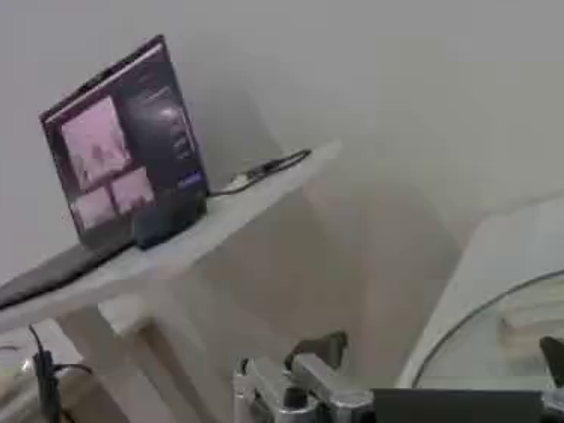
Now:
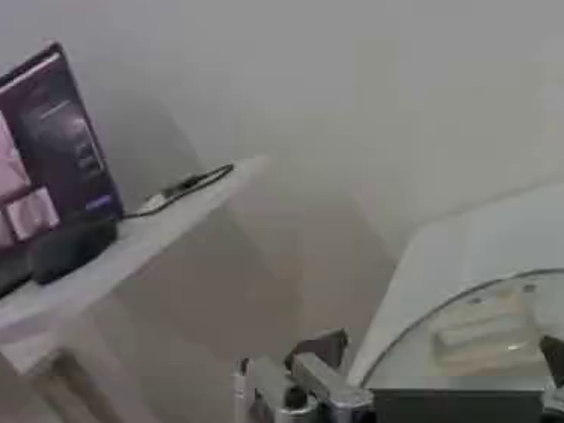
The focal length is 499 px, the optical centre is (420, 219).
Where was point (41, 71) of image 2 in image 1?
[145, 61]
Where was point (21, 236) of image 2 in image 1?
[122, 209]
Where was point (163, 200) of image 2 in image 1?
[245, 181]
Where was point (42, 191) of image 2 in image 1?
[141, 169]
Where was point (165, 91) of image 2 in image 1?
[250, 80]
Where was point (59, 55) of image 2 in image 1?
[162, 45]
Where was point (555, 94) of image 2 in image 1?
out of view
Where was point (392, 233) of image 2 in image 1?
[458, 223]
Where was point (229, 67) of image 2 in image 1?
[310, 57]
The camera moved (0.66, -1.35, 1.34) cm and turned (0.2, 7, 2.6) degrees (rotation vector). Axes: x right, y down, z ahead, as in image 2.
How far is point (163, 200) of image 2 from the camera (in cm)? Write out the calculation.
Same point in image 1: (245, 181)
Lens distortion: small
With the camera's turn undone = (245, 181) rotated by (-0.2, -7, -2.6) degrees = (172, 191)
Parallax in x = 172 − 163 = 9 px, too small to triangulate
Depth by eye ≈ 65.8 cm
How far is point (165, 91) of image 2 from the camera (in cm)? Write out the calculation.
Same point in image 1: (250, 80)
Lens distortion: small
With the camera's turn undone = (250, 80) rotated by (-0.2, -7, -2.6) degrees = (172, 84)
Parallax in x = 172 − 165 = 7 px, too small to triangulate
Depth by eye ≈ 80.1 cm
